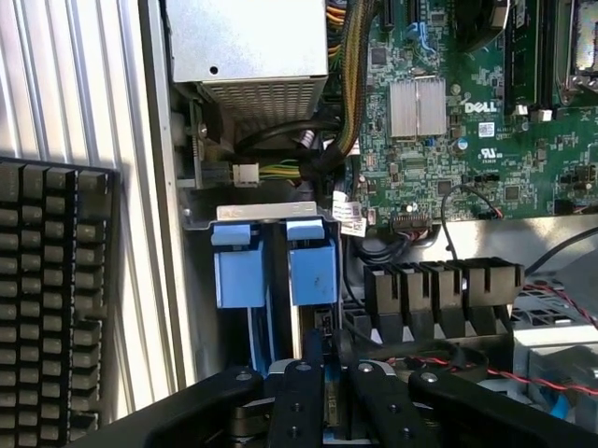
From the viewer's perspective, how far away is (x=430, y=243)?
0.322m

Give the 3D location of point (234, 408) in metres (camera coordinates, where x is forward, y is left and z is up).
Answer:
(0.095, 0.017, -0.047)

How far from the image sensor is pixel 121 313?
1.097 feet

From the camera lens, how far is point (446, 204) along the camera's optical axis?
0.308 m

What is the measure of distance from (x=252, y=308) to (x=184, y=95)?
0.110m

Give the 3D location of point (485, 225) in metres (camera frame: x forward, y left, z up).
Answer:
(0.322, -0.165, 0.002)

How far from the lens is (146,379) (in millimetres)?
346

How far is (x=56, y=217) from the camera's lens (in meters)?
0.287

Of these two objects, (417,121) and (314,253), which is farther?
(417,121)

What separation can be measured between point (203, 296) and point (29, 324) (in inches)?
8.44

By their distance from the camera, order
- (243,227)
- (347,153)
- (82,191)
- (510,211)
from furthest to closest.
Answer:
(510,211), (82,191), (347,153), (243,227)

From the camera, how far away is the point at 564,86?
0.971ft

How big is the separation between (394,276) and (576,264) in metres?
0.149

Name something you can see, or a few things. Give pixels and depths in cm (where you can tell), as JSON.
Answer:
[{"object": "green motherboard", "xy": [467, 121], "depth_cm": 30.0}, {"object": "disk", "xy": [316, 322]}]

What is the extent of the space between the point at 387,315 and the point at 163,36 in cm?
19.7

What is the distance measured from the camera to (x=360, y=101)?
219mm

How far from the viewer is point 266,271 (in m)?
0.181

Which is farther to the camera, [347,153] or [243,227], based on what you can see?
[347,153]
